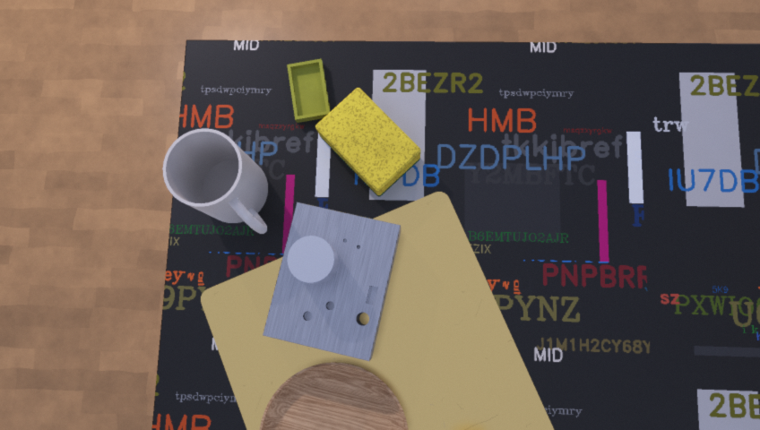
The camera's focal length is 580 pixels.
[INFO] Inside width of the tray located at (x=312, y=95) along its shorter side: 34 mm
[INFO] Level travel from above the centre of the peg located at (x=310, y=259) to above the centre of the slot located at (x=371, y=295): 67 mm
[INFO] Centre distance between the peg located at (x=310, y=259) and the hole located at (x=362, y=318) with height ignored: 76 mm
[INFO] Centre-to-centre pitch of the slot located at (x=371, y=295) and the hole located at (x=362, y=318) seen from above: 26 mm
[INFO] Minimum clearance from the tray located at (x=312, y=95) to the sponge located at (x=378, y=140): 7 mm
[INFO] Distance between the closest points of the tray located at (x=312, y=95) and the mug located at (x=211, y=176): 67 mm
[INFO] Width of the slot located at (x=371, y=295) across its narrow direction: 9 mm
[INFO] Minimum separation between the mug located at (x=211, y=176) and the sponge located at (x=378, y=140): 77 mm
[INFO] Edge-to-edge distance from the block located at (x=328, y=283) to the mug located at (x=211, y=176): 23 mm
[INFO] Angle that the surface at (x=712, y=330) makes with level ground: 0 degrees
